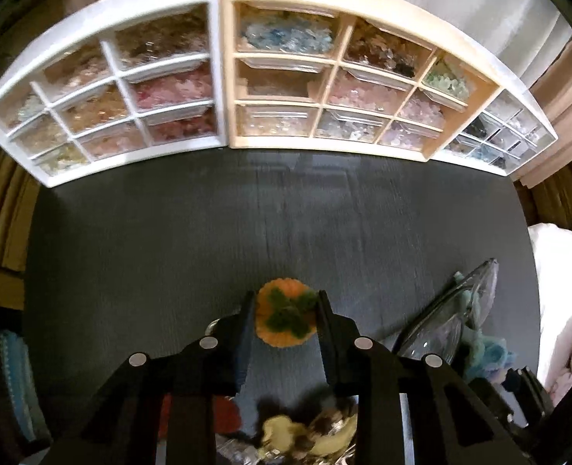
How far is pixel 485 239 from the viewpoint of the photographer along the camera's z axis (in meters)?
0.18

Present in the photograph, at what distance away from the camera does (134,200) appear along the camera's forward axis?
0.465 feet

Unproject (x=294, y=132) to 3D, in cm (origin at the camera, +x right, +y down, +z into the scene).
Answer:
(0.7, -7.3, 16.1)

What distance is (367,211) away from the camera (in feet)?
0.54

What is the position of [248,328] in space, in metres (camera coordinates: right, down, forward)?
(-0.016, 0.041, 0.095)

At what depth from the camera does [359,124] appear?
0.16 metres

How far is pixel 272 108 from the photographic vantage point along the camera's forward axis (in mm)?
138

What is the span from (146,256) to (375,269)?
5.96 inches

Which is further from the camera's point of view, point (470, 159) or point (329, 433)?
point (470, 159)

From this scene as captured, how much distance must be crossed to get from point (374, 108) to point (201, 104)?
114 millimetres

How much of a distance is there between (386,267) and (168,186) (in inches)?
6.34

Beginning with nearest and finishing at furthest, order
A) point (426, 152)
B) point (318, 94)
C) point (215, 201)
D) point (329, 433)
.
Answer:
point (329, 433)
point (318, 94)
point (215, 201)
point (426, 152)

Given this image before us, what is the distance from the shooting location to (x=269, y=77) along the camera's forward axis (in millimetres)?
113

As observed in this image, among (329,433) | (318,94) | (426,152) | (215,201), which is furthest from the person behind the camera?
(426,152)

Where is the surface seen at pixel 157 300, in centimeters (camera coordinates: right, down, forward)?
(-7.9, 4.1, 12.5)

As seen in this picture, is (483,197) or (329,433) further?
(483,197)

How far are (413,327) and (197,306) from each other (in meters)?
0.14

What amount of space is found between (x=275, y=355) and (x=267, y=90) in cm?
15.7

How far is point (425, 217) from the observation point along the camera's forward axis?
172 millimetres

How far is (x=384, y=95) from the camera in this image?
0.417 ft

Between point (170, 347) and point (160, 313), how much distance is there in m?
0.02

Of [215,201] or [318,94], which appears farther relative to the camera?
[215,201]

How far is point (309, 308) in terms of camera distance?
112 mm
